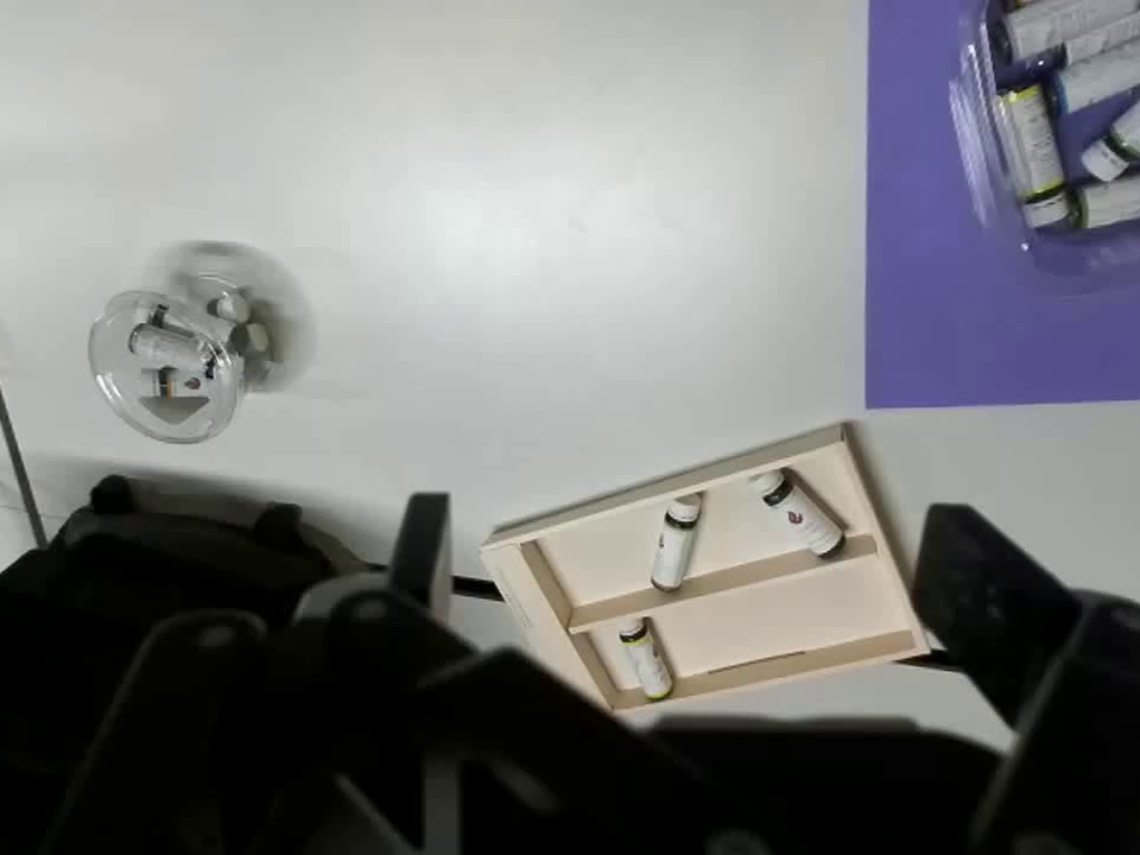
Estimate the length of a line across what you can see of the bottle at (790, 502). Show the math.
Physical span ≈ 7.7 cm
Edge pixels: (762, 474), (837, 550)
Span in pixels = √((837 - 762)² + (550 - 474)²) = 107 px
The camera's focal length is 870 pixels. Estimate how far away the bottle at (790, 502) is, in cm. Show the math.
Depth = focal length · physical span / span in pixels = 870 · 7.7 / 107 = 62.6 cm
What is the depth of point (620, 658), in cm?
71.8
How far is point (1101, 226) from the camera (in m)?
0.49
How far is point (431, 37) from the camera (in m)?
0.55
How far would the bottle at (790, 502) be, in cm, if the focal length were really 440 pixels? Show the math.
Depth = focal length · physical span / span in pixels = 440 · 7.7 / 107 = 31.7 cm
